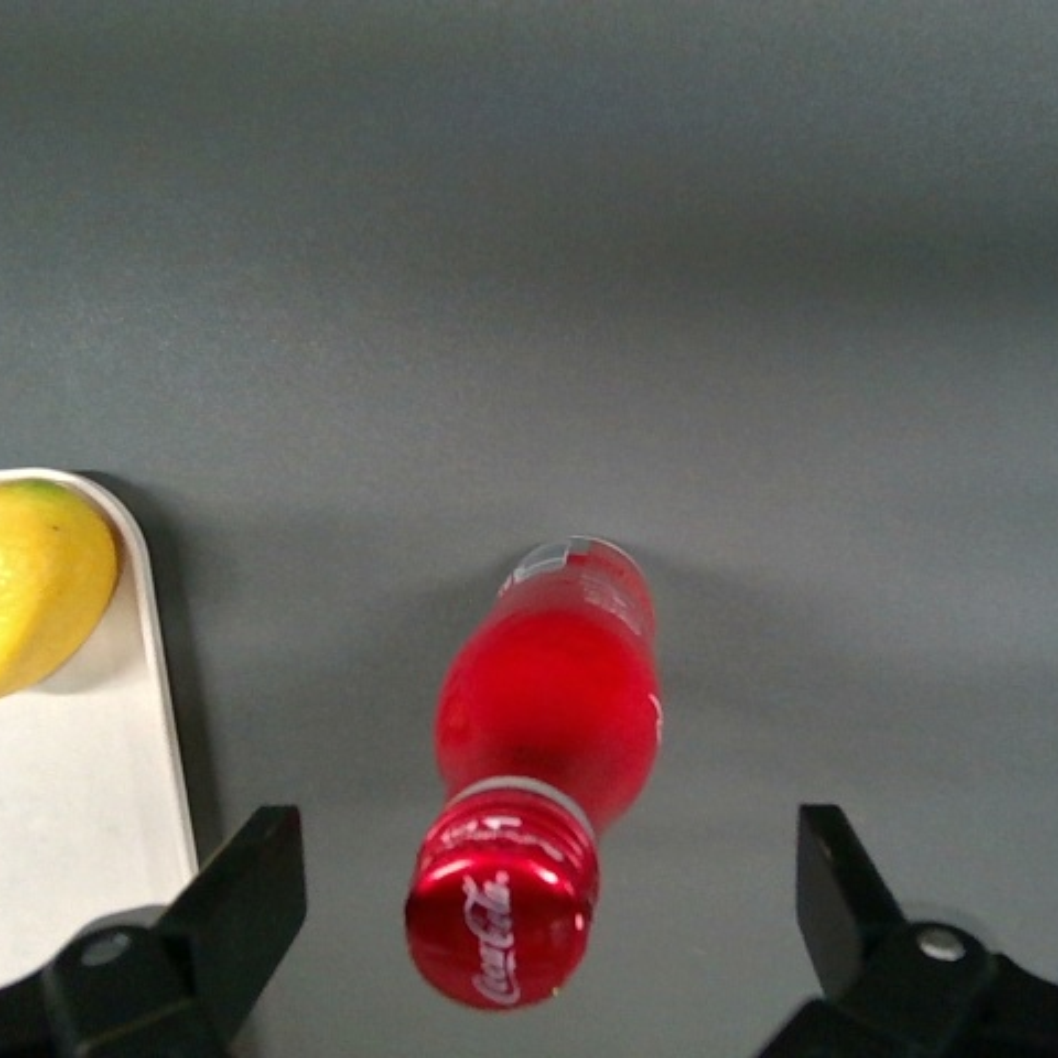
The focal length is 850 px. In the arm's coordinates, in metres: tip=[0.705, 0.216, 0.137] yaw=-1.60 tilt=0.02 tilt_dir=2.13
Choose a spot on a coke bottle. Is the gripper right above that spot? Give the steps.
Coke bottle: pixel (547, 710)
Spot straight below the gripper: (540, 822)
Error right in the image ≈ 0.001 m
Error up in the image ≈ 0.016 m
Image right, in the arm's axes = (cos(yaw), sin(yaw)) = (cos(-1.60), sin(-1.60)) = (-0.029, -1.000)
Image up, in the arm's axes = (-sin(yaw), cos(yaw)) = (1.000, -0.029)
Move = error right × image right + error up × image up = 0.001 × (-0.029, -1.000) + 0.016 × (1.000, -0.029) = (0.016, -0.001) m
Target = tip + move = (0.705, 0.216) + (0.016, -0.001) = (0.721, 0.215) m
Length of the move = √(0.016² + (-0.001)²) = 0.016 m
Lined up (within 0.02 m)? 0.016 < 0.02, so yes
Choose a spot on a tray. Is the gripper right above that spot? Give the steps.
Tray: pixel (34, 810)
Spot straight below the gripper: (540, 822)
Error right in the image ≈ -0.202 m
Error up in the image ≈ -0.068 m
Image right, in the arm's axes = (cos(yaw), sin(yaw)) = (cos(-1.60), sin(-1.60)) = (-0.029, -1.000)
Image up, in the arm's axes = (-sin(yaw), cos(yaw)) = (1.000, -0.029)
Move = error right × image right + error up × image up = -0.202 × (-0.029, -1.000) + (-0.068) × (1.000, -0.029) = (-0.062, 0.204) m
Target = tip + move = (0.705, 0.216) + (-0.062, 0.204) = (0.643, 0.420) m
Length of the move = √((-0.062)² + 0.204²) = 0.213 m
Lined up (within 0.02 m)? 0.213 ≥ 0.02, so no
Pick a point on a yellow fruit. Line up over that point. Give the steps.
Yellow fruit: pixel (3, 585)
Spot straight below the gripper: (540, 822)
Error right in the image ≈ -0.165 m
Error up in the image ≈ 0.027 m
Image right, in the arm's axes = (cos(yaw), sin(yaw)) = (cos(-1.60), sin(-1.60)) = (-0.029, -1.000)
Image up, in the arm's axes = (-sin(yaw), cos(yaw)) = (1.000, -0.029)
Move = error right × image right + error up × image up = -0.165 × (-0.029, -1.000) + 0.027 × (1.000, -0.029) = (0.032, 0.164) m
Target = tip + move = (0.705, 0.216) + (0.032, 0.164) = (0.737, 0.380) m
Length of the move = √(0.032² + 0.164²) = 0.167 m
Lined up before the move (within 0.02 m)? 0.167 ≥ 0.02, so no
